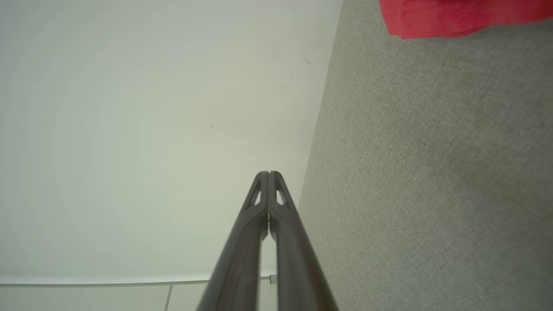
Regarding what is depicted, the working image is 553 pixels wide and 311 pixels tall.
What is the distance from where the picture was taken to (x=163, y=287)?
2.880 ft

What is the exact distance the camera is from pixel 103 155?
1.981 ft

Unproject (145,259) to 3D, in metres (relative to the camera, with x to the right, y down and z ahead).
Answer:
(-0.579, 0.467, 0.924)

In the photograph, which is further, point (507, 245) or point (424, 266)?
point (424, 266)

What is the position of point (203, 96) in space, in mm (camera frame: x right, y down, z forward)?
(-183, -146, 530)

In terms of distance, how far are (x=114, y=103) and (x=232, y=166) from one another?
34.5 cm

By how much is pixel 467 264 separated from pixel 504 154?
2.67 inches

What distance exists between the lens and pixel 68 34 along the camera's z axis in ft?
1.41

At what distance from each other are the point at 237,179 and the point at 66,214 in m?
0.63

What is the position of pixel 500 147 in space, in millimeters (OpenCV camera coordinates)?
(114, -4, 104)

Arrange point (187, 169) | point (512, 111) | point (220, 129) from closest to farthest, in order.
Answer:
point (512, 111), point (220, 129), point (187, 169)

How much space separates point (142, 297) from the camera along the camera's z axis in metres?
0.83

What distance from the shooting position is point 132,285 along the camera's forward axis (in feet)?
2.86

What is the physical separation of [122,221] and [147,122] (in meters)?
0.47

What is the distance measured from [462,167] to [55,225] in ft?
3.66

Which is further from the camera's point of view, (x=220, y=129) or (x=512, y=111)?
(x=220, y=129)

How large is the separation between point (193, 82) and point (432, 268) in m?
0.54

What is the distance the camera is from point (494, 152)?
0.350ft

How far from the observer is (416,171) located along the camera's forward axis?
0.16m

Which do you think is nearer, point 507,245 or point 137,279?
point 507,245

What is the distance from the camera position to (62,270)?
0.91m

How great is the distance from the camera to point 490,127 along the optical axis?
0.11 m

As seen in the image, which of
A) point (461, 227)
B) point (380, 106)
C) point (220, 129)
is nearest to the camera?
point (461, 227)
